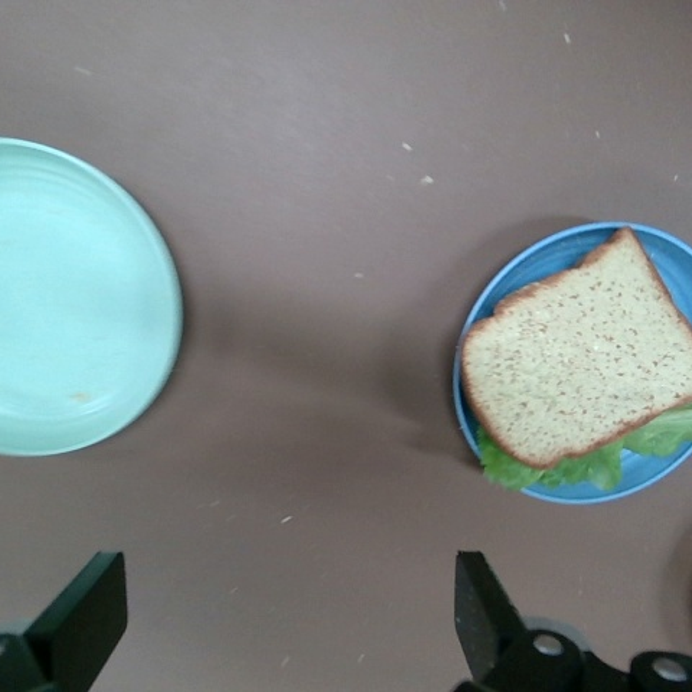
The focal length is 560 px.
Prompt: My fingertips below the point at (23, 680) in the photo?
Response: No.

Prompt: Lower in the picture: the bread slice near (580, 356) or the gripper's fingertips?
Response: The gripper's fingertips.

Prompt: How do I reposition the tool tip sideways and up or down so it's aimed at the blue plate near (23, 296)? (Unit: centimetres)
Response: 18.7 centimetres to the left, 8.1 centimetres up.

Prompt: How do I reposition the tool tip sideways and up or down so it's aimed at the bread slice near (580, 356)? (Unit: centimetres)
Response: 16.3 centimetres to the right, 4.4 centimetres up.

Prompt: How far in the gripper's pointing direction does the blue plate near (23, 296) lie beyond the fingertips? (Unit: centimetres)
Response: Approx. 20.3 centimetres.

